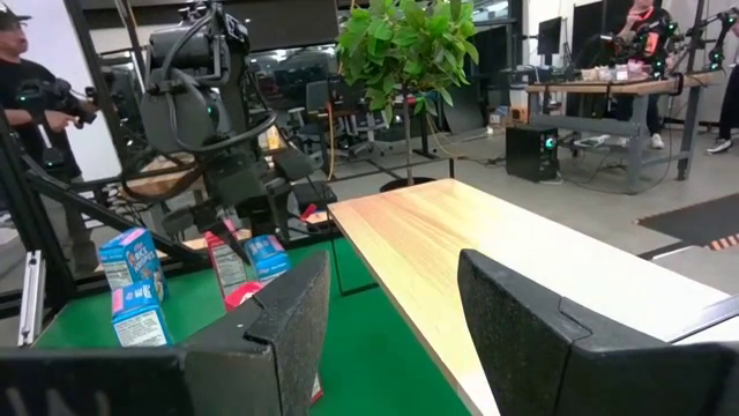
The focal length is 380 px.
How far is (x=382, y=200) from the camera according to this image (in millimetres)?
484

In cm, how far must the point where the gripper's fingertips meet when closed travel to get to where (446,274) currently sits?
20.2

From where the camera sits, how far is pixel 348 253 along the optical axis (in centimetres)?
65.3

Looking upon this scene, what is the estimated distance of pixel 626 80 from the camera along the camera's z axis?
7.546ft

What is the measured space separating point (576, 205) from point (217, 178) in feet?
8.130

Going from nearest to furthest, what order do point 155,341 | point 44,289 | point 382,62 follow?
point 155,341 → point 382,62 → point 44,289

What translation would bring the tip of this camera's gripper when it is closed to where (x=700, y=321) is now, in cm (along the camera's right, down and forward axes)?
(18.4, 5.0, 11.0)

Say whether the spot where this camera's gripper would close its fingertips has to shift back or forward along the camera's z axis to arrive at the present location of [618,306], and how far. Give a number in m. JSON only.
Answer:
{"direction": "forward", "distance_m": 0.131}

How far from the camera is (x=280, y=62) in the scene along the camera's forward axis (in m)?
3.106

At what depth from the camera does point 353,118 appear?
3366 mm

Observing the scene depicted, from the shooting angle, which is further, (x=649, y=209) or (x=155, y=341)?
(x=649, y=209)

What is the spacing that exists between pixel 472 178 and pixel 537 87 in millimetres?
827

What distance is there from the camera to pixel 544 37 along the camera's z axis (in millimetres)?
2794

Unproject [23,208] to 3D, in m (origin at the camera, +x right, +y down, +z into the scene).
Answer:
(-0.525, 0.004, 0.566)

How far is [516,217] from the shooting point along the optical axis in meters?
0.387

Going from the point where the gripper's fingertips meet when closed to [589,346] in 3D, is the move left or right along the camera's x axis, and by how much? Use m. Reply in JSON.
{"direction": "right", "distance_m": 0.023}

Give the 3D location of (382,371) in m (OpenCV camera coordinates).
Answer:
(0.014, 0.174, 0.395)

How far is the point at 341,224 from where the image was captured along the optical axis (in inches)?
17.03

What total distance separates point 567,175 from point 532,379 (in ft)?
10.578

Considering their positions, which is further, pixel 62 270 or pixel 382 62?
pixel 62 270

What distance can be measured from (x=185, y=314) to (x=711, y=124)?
13.877 ft

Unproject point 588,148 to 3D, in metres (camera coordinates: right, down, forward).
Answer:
(1.598, -0.418, 2.731)

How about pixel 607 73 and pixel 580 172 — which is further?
pixel 580 172

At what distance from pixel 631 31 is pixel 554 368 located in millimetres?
3039

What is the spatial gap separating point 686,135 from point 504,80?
1420 mm

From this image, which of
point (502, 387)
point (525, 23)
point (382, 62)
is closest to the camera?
point (502, 387)

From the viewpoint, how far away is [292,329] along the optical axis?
6.7 centimetres
